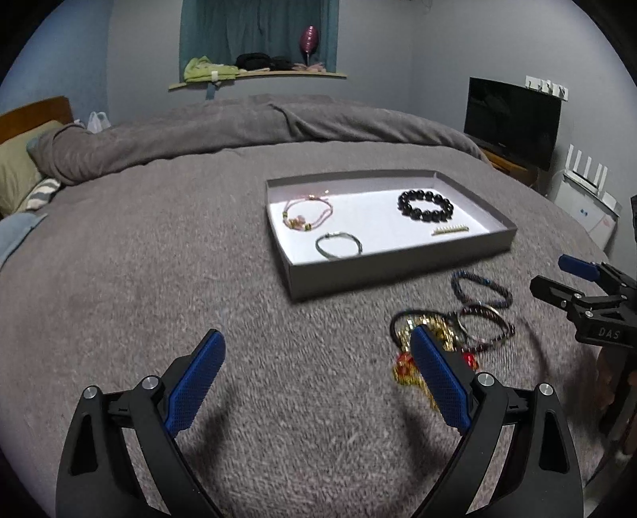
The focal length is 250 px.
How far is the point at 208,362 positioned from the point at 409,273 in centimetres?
17.9

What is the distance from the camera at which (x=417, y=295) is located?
0.632 feet

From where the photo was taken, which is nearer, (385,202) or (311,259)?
(311,259)

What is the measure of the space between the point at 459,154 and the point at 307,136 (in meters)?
0.513

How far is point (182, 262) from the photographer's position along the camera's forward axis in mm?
232

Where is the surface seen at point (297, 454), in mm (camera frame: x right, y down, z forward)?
(-11, 99, 98)

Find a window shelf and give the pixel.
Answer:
(259,74)

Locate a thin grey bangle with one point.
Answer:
(339,246)

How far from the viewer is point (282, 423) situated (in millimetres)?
113

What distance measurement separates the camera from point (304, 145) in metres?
0.616

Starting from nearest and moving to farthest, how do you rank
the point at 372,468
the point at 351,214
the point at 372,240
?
the point at 372,468 < the point at 372,240 < the point at 351,214

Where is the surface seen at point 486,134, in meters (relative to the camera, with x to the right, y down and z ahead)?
(1.082, -0.826, 1.147)

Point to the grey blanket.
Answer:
[159,279]

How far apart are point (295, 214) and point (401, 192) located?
0.182 metres

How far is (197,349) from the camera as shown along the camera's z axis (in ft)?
0.293

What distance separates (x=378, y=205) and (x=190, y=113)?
1014 mm

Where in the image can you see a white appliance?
[585,203]

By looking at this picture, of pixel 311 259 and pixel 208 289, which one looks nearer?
pixel 208 289

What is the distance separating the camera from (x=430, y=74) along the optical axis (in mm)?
1598

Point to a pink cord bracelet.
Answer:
(307, 213)

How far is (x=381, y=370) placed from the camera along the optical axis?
141 mm

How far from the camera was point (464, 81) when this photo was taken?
1.285 m

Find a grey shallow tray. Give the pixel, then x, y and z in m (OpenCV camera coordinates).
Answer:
[303, 281], at (-0.011, 0.014, 0.183)
